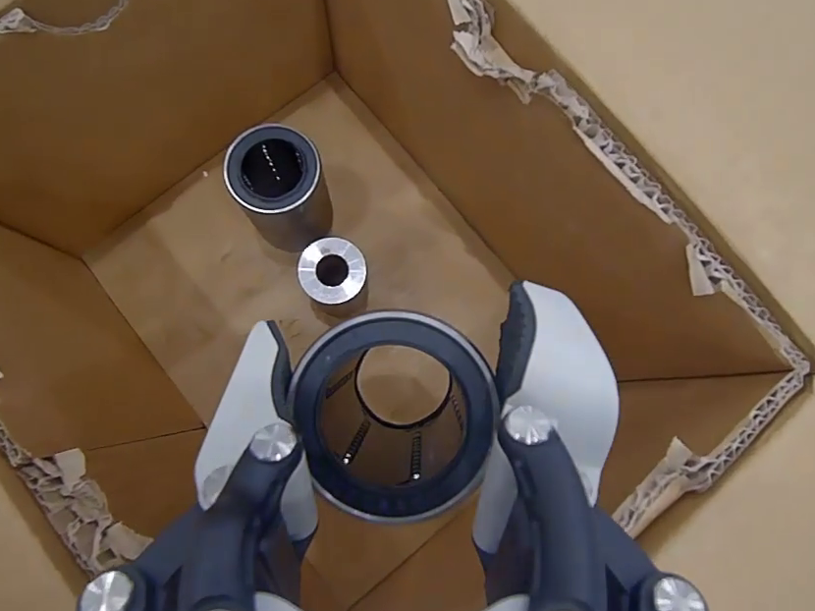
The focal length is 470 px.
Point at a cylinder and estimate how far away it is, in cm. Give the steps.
Position in the image: (273, 168)
Edge pixels: (242, 209), (320, 163)
Size in the image = sqrt((320 - 242)**2 + (209 - 163)**2) = 91 px
Actual size ~ 4.7 cm
Depth = focal length * actual size / size in the image = 470 * 4.7 / 91 = 24.3 cm
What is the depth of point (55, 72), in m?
0.20
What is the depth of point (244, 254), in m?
0.31
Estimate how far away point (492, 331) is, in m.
0.31
